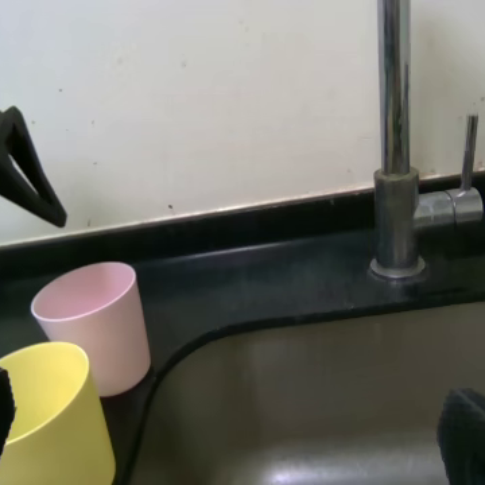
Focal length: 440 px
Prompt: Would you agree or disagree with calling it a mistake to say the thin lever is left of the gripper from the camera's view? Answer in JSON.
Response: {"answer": "agree"}

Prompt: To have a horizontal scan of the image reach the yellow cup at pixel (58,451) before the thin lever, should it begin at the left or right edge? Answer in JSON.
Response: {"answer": "left"}

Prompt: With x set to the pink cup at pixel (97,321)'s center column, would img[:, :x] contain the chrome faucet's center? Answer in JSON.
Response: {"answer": "no"}

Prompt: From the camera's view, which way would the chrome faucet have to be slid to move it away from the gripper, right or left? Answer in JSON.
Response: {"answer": "right"}

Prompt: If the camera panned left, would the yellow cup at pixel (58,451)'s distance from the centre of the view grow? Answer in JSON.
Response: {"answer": "no"}

